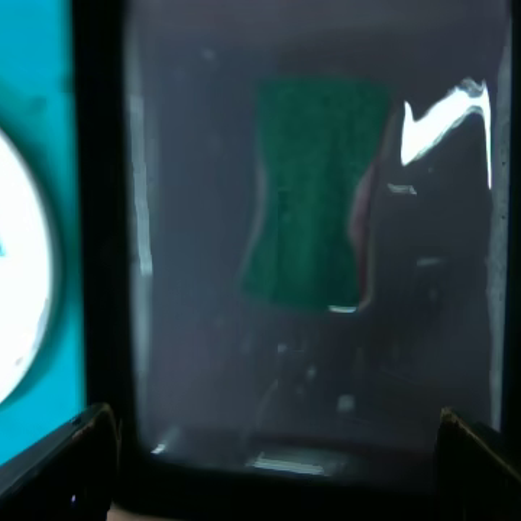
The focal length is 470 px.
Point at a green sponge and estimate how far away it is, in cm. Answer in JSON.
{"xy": [322, 113], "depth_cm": 19.5}
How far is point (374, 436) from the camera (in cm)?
21.8
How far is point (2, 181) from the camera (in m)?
0.246
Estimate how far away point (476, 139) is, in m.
0.196
